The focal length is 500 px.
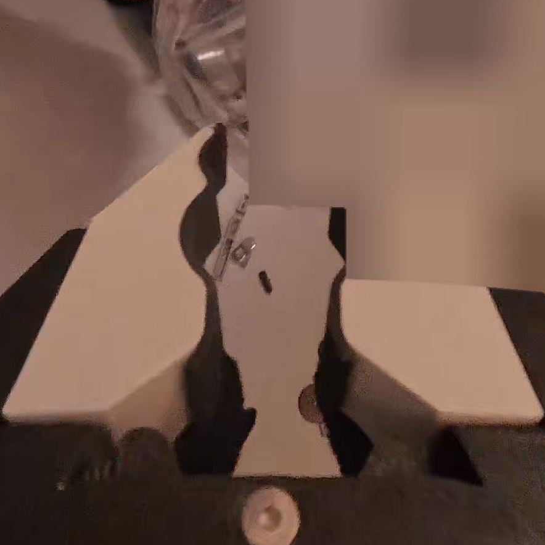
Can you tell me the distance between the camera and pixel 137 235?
91mm

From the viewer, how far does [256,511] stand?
57mm

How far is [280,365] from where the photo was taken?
364 millimetres

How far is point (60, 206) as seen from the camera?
343mm

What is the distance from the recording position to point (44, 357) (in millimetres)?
73

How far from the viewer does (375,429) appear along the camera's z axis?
7.8 cm

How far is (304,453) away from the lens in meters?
0.35

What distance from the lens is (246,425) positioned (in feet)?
1.14
